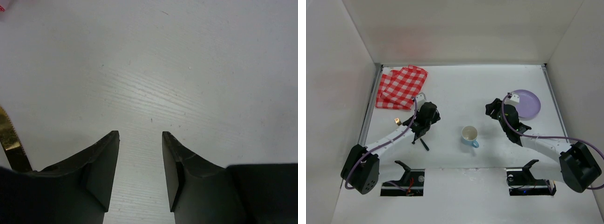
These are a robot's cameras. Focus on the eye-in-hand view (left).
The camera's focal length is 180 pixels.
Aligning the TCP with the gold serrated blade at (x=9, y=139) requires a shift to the left.
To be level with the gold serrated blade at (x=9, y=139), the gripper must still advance 1.7cm.
